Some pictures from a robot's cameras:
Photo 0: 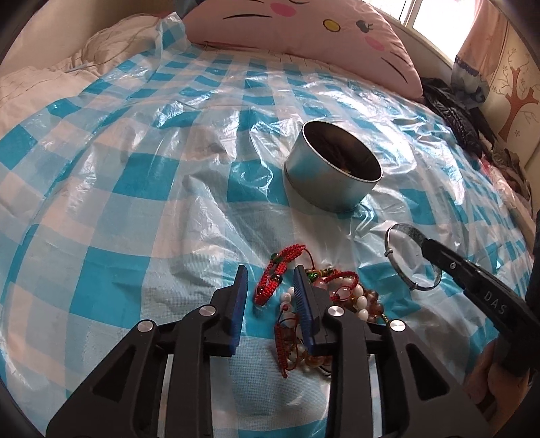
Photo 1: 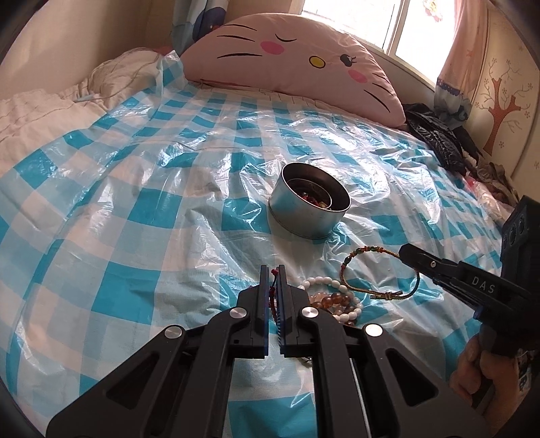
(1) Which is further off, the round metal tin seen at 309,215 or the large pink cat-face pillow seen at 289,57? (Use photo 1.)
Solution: large pink cat-face pillow
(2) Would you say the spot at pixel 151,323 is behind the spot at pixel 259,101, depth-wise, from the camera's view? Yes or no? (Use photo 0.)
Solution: No
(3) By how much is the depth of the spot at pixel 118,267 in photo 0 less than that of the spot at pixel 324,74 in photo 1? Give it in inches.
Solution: 22.9
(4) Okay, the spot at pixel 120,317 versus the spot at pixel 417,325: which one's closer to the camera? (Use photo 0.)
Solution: spot at pixel 120,317
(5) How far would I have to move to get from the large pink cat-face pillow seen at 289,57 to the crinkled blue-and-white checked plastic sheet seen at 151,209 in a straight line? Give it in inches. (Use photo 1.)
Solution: 32.4
